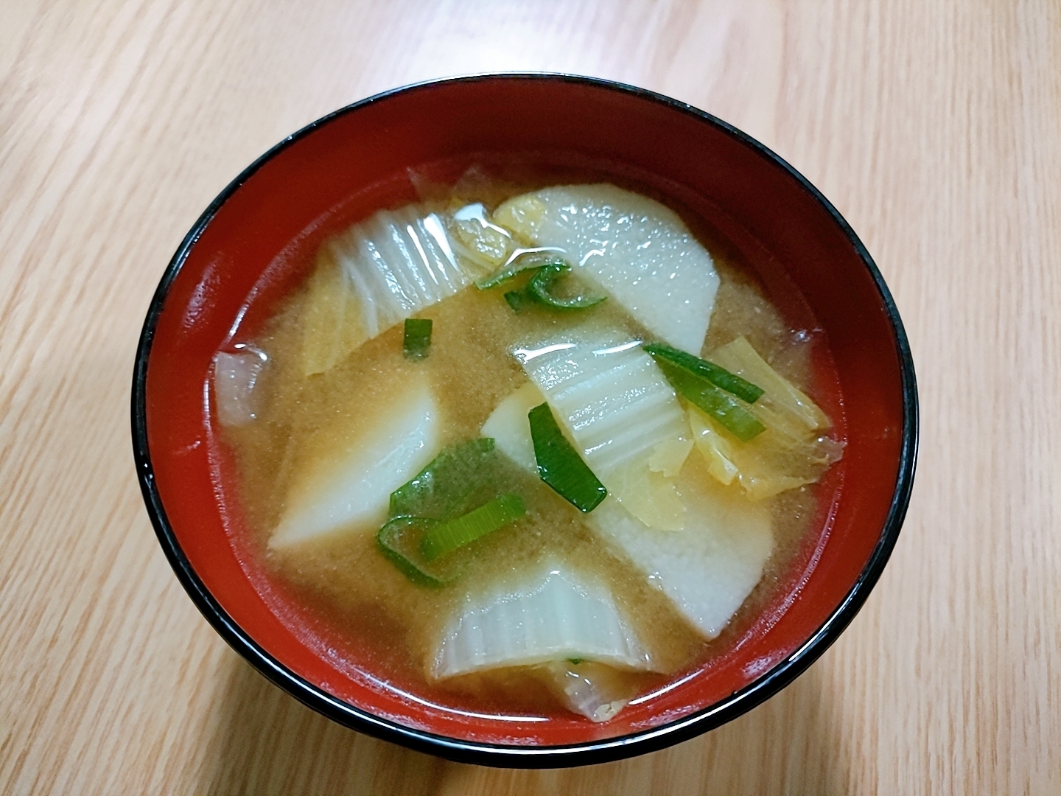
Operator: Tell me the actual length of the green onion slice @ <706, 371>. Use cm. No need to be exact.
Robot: 2 centimetres
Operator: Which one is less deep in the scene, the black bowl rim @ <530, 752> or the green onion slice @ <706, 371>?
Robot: The black bowl rim
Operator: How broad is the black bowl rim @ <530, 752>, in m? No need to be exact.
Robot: 0.10 metres
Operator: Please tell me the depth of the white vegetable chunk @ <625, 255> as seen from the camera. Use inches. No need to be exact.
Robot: 7 inches
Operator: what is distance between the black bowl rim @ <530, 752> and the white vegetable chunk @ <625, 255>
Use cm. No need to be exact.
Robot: 9 centimetres
